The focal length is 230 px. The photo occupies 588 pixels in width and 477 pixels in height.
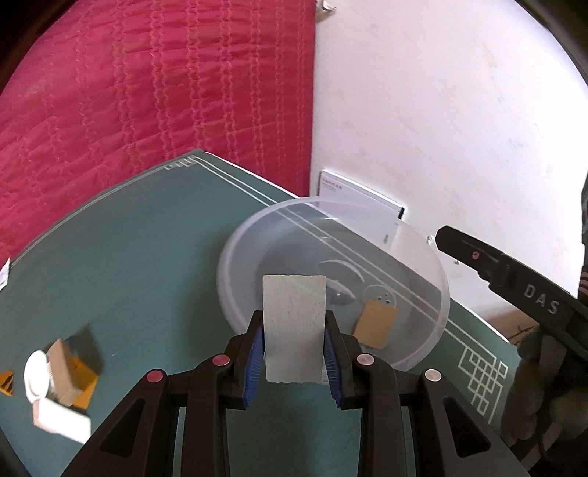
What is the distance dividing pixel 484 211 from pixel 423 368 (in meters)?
0.639

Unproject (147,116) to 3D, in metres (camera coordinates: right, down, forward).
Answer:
(-0.376, -0.362, 0.398)

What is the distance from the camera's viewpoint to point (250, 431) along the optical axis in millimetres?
128

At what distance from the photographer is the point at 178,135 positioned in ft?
1.618

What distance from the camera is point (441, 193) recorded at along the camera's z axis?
61.1cm

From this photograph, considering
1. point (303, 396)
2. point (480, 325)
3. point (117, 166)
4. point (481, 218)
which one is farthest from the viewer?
point (481, 218)

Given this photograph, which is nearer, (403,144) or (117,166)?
(117,166)

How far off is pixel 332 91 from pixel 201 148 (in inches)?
21.11

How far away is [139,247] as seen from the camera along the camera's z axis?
259mm

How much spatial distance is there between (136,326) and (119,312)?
1.32 inches

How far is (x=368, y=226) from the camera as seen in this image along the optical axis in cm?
28.5

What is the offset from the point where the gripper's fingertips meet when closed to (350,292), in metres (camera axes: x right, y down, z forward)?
(0.055, 0.000, 0.091)

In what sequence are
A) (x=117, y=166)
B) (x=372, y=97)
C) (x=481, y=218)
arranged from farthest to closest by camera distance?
1. (x=372, y=97)
2. (x=481, y=218)
3. (x=117, y=166)

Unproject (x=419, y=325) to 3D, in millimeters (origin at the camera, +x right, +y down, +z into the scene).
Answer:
(122, 66, 192)

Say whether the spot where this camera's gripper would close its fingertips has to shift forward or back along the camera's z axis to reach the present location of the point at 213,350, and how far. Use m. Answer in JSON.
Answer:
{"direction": "forward", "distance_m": 0.043}

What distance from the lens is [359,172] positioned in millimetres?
820

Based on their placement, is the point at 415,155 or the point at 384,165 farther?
the point at 384,165

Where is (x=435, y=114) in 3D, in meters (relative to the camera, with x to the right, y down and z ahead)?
(0.420, -0.433, 0.484)

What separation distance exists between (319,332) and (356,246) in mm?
187

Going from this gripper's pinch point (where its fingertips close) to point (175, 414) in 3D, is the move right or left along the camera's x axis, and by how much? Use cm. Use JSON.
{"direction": "left", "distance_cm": 4.3}

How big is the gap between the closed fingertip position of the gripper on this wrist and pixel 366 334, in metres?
0.084

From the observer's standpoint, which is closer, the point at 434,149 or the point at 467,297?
the point at 434,149

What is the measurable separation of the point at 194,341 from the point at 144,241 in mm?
181

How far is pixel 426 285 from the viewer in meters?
0.222

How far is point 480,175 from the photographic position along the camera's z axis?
1.562ft

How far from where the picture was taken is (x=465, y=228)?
59.4 cm

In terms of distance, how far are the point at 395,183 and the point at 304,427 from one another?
0.793m
